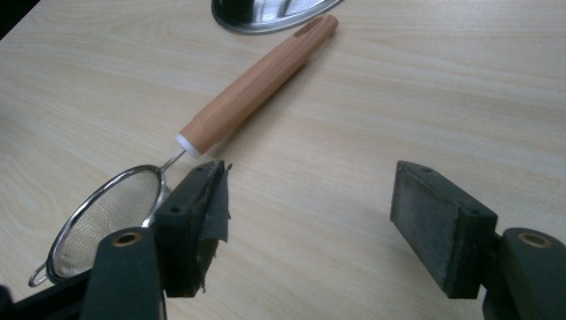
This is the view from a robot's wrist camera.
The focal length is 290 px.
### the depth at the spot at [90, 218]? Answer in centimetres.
17.7 centimetres.

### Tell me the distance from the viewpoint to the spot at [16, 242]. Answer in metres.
0.208 metres.

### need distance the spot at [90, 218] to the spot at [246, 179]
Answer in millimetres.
102 millimetres.

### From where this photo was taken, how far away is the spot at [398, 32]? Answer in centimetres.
16.8 centimetres.

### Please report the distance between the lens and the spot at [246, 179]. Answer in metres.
0.160 metres.

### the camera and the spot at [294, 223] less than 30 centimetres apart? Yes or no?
Yes.

